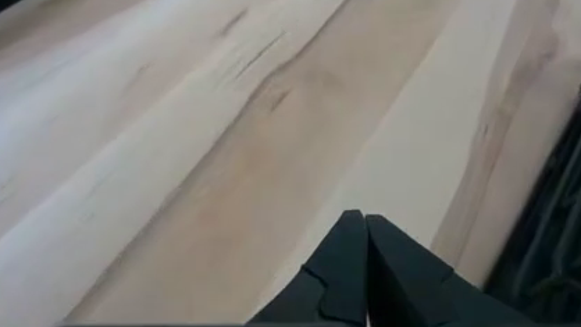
measured depth of the surface at 362,272: 8 centimeters.
measured depth of the surface at 306,38: 24 centimeters.
measured depth of the surface at 284,81: 23 centimeters.
measured depth of the surface at 250,54: 23 centimeters.
measured depth of the surface at 52,252: 17 centimeters.
measured depth of the surface at 100,107: 21 centimeters.
the surface at 103,238 observed depth: 18 centimeters.
